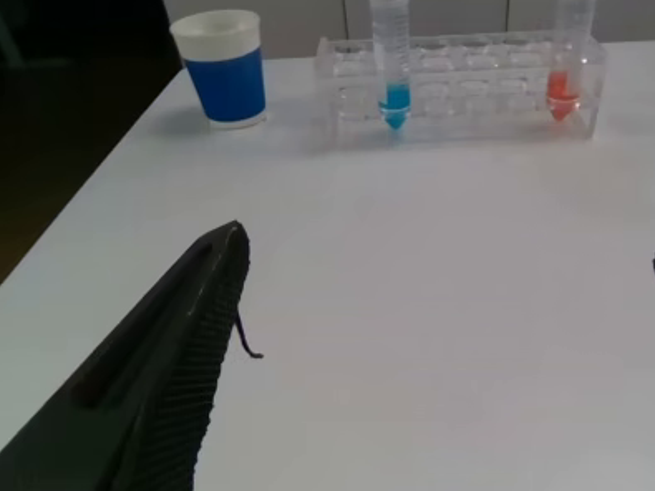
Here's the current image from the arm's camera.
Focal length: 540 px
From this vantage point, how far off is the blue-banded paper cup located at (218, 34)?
approx. 449mm
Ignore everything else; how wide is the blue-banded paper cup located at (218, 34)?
approx. 64mm
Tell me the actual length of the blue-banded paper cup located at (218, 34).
approx. 104mm
